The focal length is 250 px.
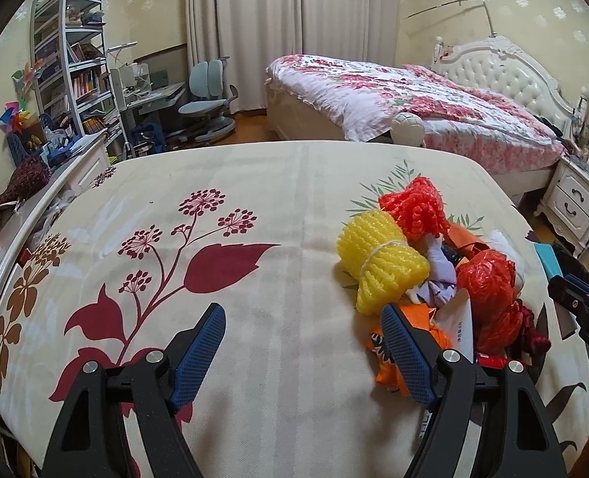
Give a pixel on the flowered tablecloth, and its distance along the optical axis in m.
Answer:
(262,209), 0.254 m

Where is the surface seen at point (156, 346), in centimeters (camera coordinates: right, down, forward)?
(-10.1, 7.7, 14.7)

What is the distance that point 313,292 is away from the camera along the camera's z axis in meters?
0.177

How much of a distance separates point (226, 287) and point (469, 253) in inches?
7.76

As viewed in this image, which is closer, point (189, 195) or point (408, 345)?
point (408, 345)

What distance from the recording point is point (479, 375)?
0.058 metres

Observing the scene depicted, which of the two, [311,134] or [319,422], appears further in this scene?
[311,134]

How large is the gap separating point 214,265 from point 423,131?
1.897 feet

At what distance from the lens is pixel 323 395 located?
0.124 m

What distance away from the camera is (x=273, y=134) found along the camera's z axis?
2.102 metres

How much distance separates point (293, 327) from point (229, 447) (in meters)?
0.092

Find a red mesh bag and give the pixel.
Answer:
[492, 296]

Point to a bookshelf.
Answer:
(75,64)

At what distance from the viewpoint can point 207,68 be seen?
5.934 ft

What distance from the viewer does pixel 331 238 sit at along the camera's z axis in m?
0.218

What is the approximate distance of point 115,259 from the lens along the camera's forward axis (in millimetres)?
208

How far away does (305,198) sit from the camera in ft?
0.865

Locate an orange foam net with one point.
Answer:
(417, 209)

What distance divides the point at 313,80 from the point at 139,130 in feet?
4.679

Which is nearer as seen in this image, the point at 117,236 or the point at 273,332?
the point at 273,332

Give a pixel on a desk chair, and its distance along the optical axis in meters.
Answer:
(207, 97), 2.013 meters

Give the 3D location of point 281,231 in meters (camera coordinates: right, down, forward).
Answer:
(-0.012, -0.007, 0.227)

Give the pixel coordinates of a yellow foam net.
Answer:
(380, 265)
